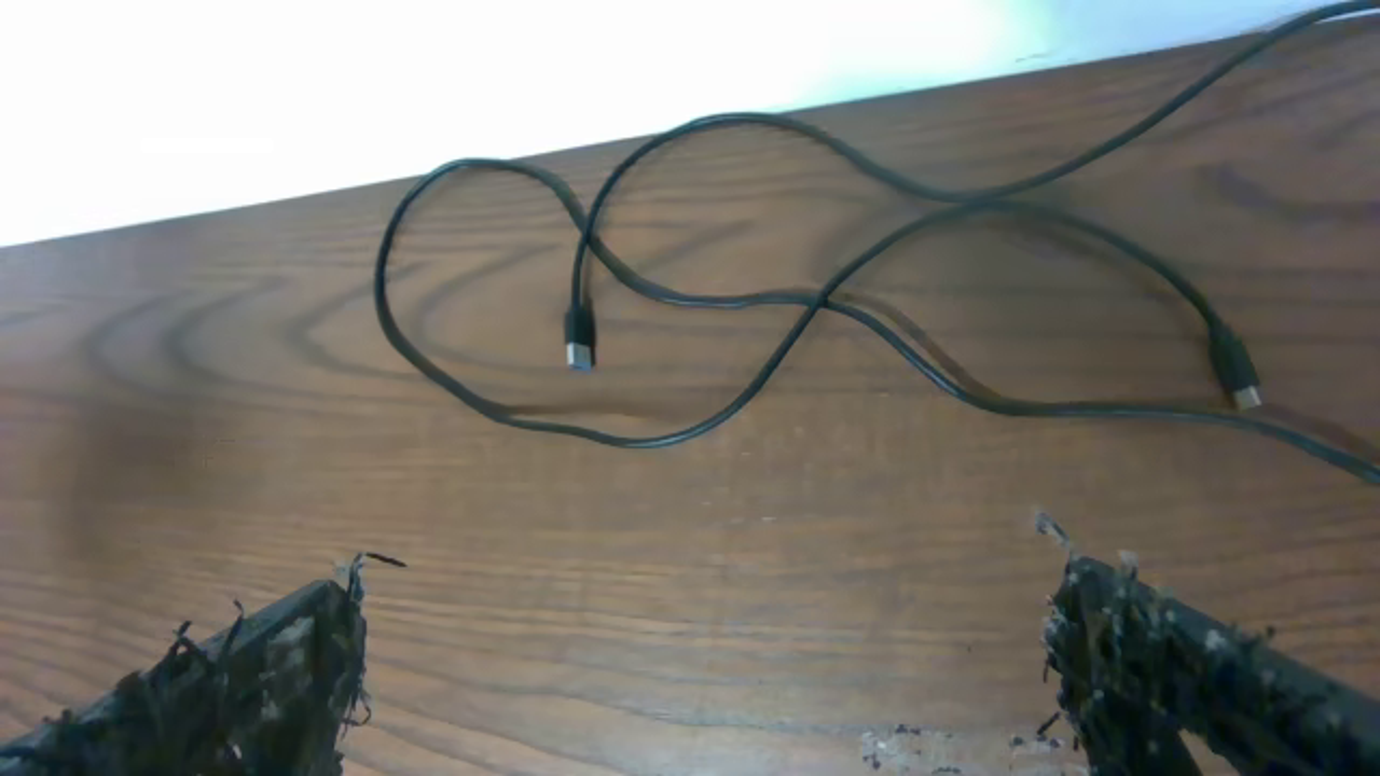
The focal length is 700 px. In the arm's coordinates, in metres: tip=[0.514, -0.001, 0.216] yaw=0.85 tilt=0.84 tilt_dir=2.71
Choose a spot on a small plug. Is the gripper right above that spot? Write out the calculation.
Small plug: pixel (1234, 367)
Spot straight below the gripper: (843, 649)
Offset right in the image ≈ 0.159 m
Offset up in the image ≈ 0.104 m
Image right, in the arm's axes = (cos(yaw), sin(yaw)) = (cos(0.85), sin(0.85)) = (0.660, 0.751)
Image up, in the arm's axes = (-sin(yaw), cos(yaw)) = (-0.751, 0.660)
Move = offset right · image right + offset up · image up = 0.159 · (0.660, 0.751) + 0.104 · (-0.751, 0.660) = (0.027, 0.188) m
New position = tip + move = (0.514, -0.001) + (0.027, 0.188) = (0.541, 0.187) m
Distance to move = √(0.027² + 0.188²) = 0.190 m
Lined up (within 0.02 m)? 0.190 ≥ 0.02, so no
